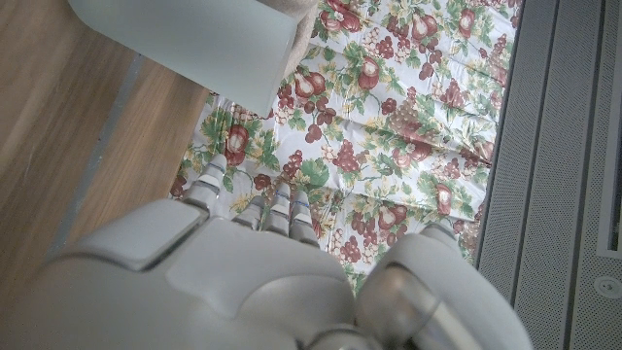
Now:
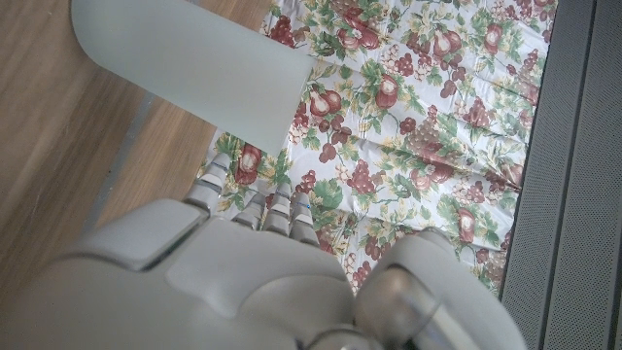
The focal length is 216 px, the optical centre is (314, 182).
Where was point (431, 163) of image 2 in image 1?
[412, 142]
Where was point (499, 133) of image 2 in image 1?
[472, 113]
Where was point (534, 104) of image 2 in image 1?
[503, 86]
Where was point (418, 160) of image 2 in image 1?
[399, 140]
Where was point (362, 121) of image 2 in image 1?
[345, 102]
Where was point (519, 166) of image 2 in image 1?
[490, 144]
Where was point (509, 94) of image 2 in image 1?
[481, 76]
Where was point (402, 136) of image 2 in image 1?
[384, 116]
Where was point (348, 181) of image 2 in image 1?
[334, 160]
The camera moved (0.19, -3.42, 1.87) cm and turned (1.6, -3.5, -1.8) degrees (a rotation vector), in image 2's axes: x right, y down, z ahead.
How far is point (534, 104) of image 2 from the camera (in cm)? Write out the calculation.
Same point in image 1: (503, 86)
Lens distortion: small, but non-square pixels can throw off triangulation
Depth ≈ 68.0 cm
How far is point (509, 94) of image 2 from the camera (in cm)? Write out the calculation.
Same point in image 1: (481, 76)
Lens distortion: small, but non-square pixels can throw off triangulation
Depth ≈ 67.1 cm
